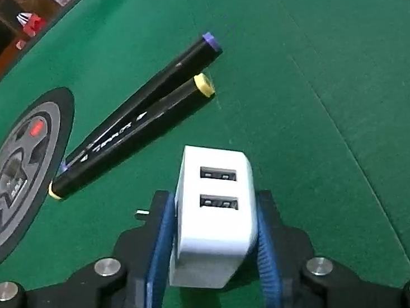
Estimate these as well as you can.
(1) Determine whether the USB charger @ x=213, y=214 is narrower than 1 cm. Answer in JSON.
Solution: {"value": false}
